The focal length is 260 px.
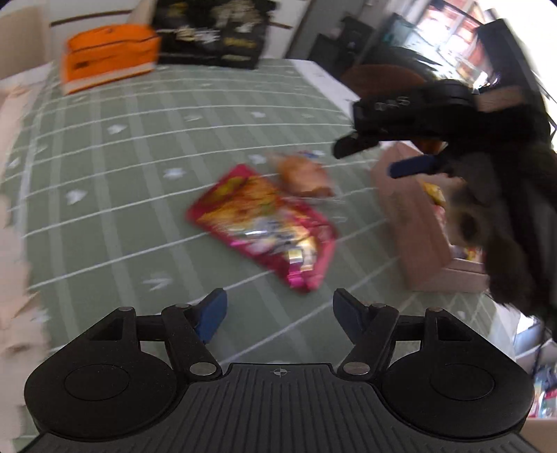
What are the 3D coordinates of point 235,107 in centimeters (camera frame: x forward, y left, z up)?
(34.4, 6.2, 17.8)

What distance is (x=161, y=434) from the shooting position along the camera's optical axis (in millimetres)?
36

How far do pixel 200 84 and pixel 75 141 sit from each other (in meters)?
0.219

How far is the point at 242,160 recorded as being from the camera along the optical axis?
0.281m

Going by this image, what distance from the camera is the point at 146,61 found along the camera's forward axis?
0.306 metres

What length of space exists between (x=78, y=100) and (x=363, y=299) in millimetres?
427

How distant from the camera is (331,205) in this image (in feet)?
0.955

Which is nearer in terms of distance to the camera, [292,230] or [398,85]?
[292,230]

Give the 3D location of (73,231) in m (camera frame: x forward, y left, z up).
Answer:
(0.163, 0.165, -0.001)

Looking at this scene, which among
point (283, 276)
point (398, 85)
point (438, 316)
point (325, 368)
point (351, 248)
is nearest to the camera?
point (325, 368)

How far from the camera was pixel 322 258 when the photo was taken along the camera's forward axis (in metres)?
0.226

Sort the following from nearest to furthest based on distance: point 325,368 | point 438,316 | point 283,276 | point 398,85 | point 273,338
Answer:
point 325,368 → point 438,316 → point 273,338 → point 283,276 → point 398,85

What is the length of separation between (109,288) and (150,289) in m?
0.032

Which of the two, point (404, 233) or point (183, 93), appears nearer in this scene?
point (404, 233)

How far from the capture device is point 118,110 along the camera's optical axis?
0.845 ft

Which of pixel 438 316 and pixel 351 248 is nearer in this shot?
pixel 438 316

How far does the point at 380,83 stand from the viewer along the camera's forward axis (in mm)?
920

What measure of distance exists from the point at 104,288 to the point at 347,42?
2517mm

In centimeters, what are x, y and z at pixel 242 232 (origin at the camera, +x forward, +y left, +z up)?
(20.9, 2.9, -0.2)

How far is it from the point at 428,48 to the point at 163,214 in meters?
2.614

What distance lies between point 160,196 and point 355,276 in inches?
7.78

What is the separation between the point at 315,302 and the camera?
21.2 centimetres

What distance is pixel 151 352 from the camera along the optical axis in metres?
0.141
